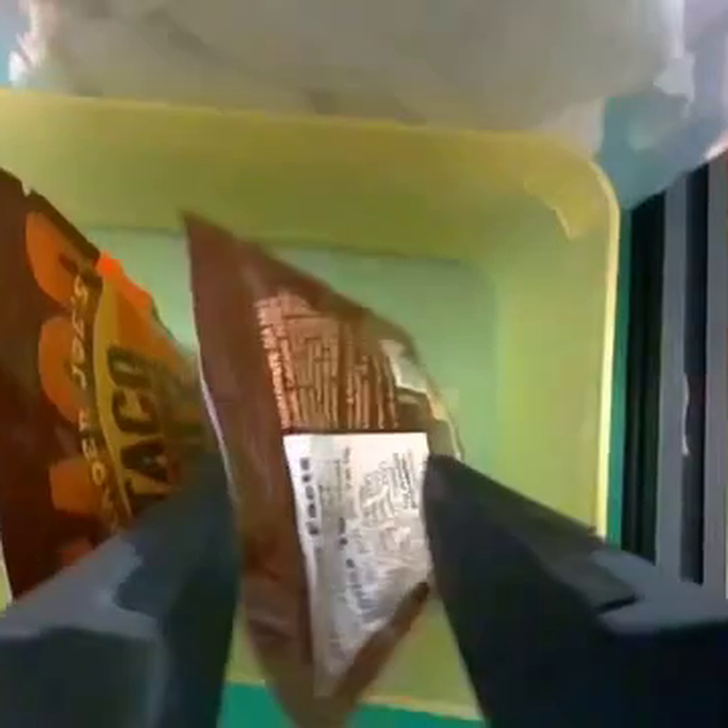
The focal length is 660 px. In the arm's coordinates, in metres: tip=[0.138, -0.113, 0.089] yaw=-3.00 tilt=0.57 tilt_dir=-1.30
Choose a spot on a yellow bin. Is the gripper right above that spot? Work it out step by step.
Yellow bin: pixel (225, 152)
Where the gripper would land: (338, 482)
Error right in the image ≈ -0.029 m
Error up in the image ≈ 0.091 m
Image right, in the arm's axes = (cos(yaw), sin(yaw)) = (cos(-3.00), sin(-3.00)) = (-0.990, -0.141)
Image up, in the arm's axes = (-sin(yaw), cos(yaw)) = (0.141, -0.990)
Move = error right · image right + error up · image up = -0.029 · (-0.990, -0.141) + 0.091 · (0.141, -0.990) = (0.042, -0.086) m
Target = tip + move = (0.138, -0.113) + (0.042, -0.086) = (0.180, -0.199) m
Distance to move = √(0.042² + (-0.086)²) = 0.096 m
Lined up (within 0.02 m)? 0.096 ≥ 0.02, so no
